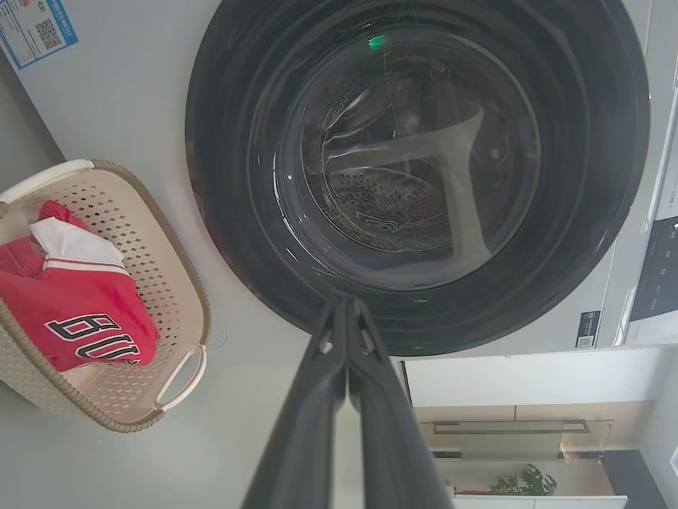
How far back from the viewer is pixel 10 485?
347 mm

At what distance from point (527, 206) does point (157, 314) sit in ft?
1.63

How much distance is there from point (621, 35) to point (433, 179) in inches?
8.51

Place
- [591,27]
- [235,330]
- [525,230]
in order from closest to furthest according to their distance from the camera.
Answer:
[591,27]
[525,230]
[235,330]

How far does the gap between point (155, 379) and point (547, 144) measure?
51.6 cm

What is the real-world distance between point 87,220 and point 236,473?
2.121ft

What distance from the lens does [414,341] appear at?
1.403 feet

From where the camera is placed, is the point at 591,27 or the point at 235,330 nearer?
the point at 591,27

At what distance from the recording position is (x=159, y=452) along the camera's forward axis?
56.5 cm

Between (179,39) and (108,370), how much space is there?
398 mm

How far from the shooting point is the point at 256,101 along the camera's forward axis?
1.160 feet

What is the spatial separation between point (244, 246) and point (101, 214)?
0.18 meters

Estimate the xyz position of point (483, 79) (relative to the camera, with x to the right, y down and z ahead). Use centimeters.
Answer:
(14.8, -17.8, 34.8)

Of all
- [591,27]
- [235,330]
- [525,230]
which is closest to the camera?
[591,27]

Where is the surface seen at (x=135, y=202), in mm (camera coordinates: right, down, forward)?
(-247, -63, 420)

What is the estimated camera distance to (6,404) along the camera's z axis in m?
0.36

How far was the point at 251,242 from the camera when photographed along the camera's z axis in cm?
41.3

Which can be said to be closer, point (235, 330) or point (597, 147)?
point (597, 147)

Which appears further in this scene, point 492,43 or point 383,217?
point 383,217

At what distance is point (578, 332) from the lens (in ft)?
1.40

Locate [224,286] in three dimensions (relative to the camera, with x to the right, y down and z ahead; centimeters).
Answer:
(-16.1, 4.7, 49.7)

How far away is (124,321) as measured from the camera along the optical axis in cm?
35.7

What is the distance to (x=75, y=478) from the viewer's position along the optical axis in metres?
0.42
